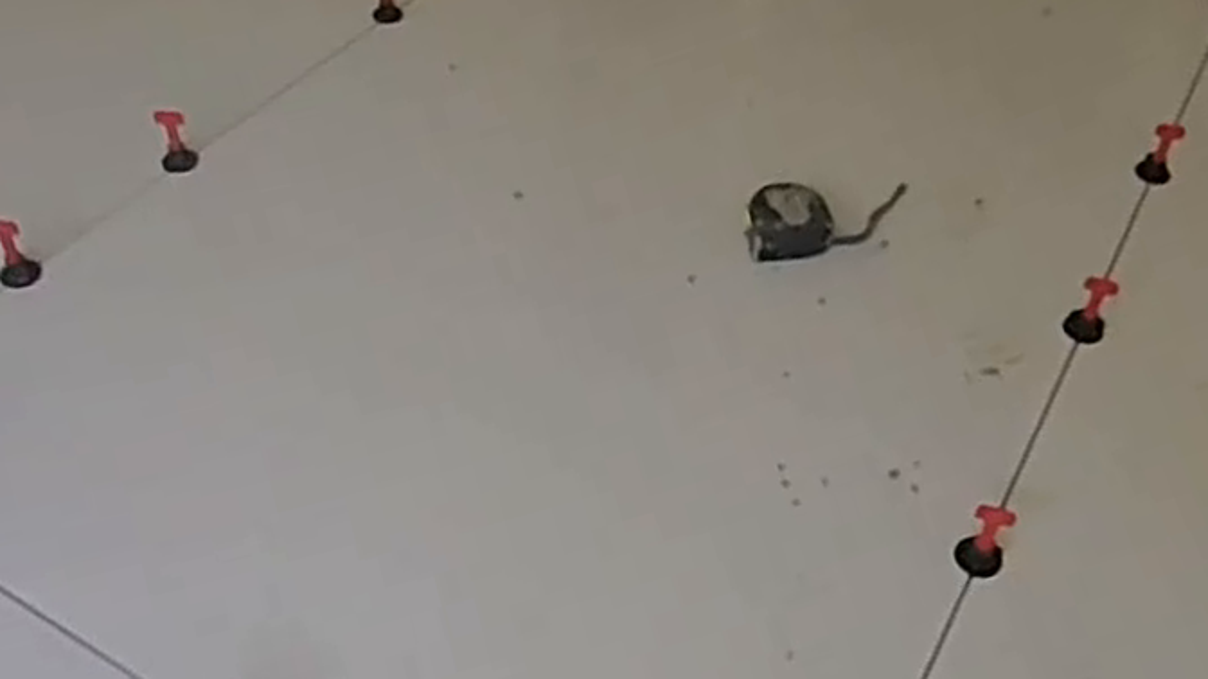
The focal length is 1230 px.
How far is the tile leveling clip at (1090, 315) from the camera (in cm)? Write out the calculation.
Edges: (1100, 277), (1078, 344)
Actual size ≈ 5.6 cm
Size in the image = √((1100 − 1078)² + (344 − 277)²) = 71 px
Distance from the camera = focal length × actual size ÷ size in the image = 1230 × 5.6 ÷ 71 = 97.0 cm
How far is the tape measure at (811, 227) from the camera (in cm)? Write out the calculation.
Edges: (747, 204), (895, 204)
Actual size ≈ 12.6 cm
Size in the image = 895 − 747 = 148 px
Distance from the camera = focal length × actual size ÷ size in the image = 1230 × 12.6 ÷ 148 = 104.7 cm
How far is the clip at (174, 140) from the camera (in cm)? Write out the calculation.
Edges: (171, 109), (182, 173)
Actual size ≈ 5.7 cm
Size in the image = √((182 − 171)² + (173 − 109)²) = 65 px
Distance from the camera = focal length × actual size ÷ size in the image = 1230 × 5.7 ÷ 65 = 107.9 cm
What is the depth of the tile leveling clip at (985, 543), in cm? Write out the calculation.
Edges: (993, 505), (972, 578)
Actual size ≈ 5.0 cm
Size in the image = √((993 − 972)² + (578 − 505)²) = 76 px
Distance from the camera = focal length × actual size ÷ size in the image = 1230 × 5.0 ÷ 76 = 80.9 cm
